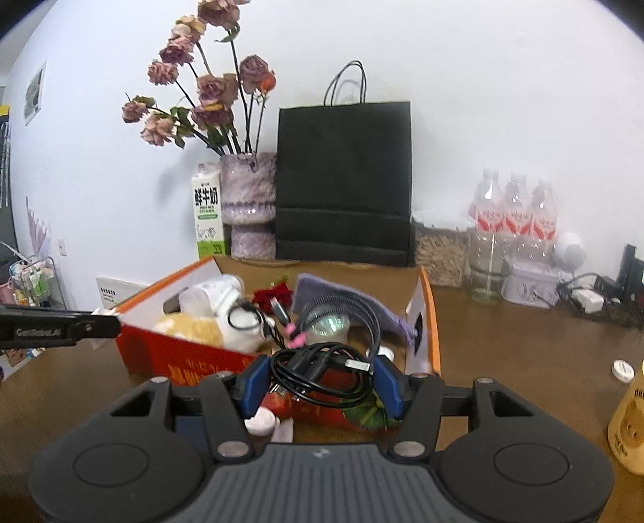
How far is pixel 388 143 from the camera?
44.9cm

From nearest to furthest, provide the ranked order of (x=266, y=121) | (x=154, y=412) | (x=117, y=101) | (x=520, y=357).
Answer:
1. (x=154, y=412)
2. (x=520, y=357)
3. (x=266, y=121)
4. (x=117, y=101)

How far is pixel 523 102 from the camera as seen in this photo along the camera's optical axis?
41.6 cm

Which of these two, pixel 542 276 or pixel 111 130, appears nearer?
pixel 542 276

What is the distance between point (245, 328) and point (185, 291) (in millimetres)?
113

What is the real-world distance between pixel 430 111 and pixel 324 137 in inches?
9.09

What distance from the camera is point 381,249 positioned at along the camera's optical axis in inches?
20.63

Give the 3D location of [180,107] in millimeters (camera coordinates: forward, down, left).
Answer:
(498, -391, 304)

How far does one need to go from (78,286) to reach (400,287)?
1.581 metres

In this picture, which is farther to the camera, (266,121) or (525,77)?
(266,121)

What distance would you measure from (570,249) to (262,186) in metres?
0.636

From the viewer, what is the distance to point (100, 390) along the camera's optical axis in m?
0.257

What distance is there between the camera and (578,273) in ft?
1.520

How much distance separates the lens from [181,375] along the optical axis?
0.260 m

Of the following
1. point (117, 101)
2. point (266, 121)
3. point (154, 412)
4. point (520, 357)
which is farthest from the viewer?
point (117, 101)

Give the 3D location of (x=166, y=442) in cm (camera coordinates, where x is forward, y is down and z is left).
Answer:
(5.3, 3.3, 3.4)

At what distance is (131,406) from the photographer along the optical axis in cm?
6.9

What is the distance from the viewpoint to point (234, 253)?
64.5cm

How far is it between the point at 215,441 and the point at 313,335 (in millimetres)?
249

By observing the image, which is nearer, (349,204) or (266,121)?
(349,204)

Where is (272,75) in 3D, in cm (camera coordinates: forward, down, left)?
(37.7, -33.8, 7.9)

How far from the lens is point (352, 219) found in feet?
1.723

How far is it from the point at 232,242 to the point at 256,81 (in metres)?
0.351
